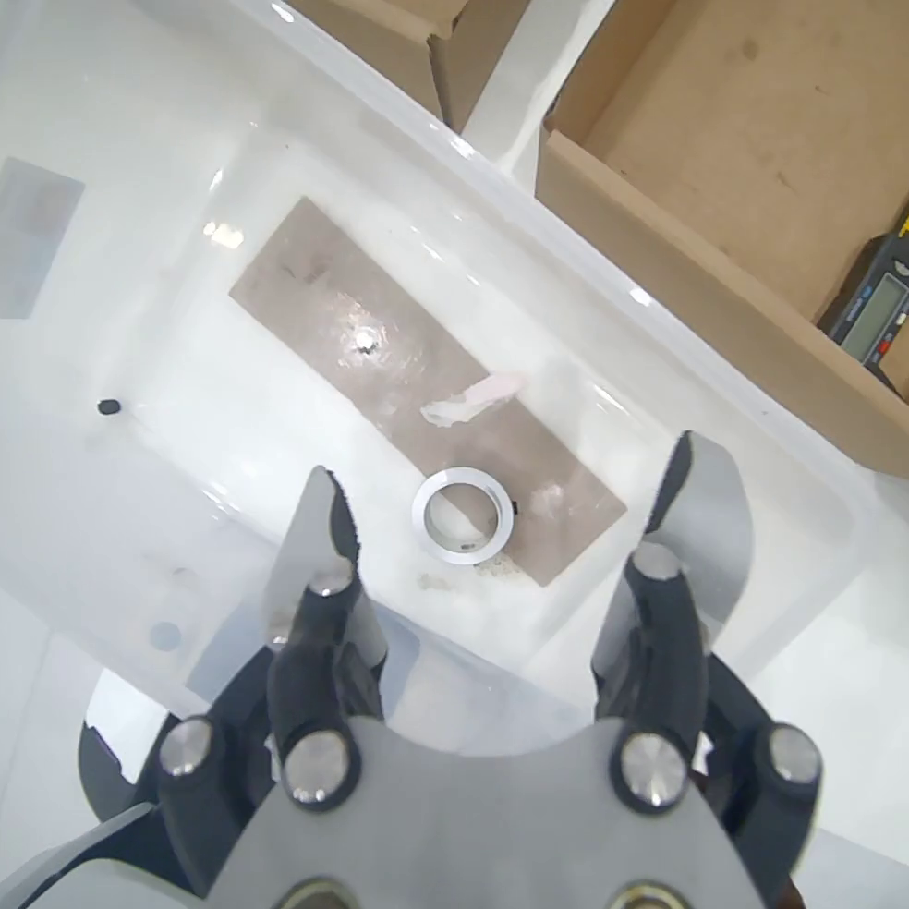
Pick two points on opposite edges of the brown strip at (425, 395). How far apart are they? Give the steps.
Physical size ≈ 21.4 cm
Edge pixels: (265, 244), (586, 547)
Size in the image = √((586 − 265)² + (547 − 244)²) = 441 px
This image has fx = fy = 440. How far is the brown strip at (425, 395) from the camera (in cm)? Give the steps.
Distance from the camera = focal length × physical size ÷ size in the image = 440 × 21.4 ÷ 441 = 21.4 cm
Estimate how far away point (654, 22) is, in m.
0.170
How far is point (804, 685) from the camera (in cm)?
24.5
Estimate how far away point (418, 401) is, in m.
0.215
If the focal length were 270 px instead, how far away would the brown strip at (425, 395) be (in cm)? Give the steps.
Distance from the camera = focal length × physical size ÷ size in the image = 270 × 21.4 ÷ 441 = 13.1 cm
